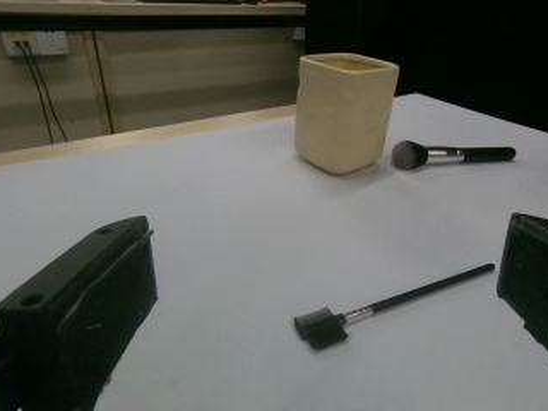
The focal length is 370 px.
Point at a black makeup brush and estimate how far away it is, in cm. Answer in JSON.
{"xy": [317, 326], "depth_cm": 21.6}
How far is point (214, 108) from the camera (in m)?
1.698
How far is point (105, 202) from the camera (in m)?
0.324
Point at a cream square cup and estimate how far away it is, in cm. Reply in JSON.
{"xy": [346, 93], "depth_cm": 34.3}
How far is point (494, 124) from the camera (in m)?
0.586
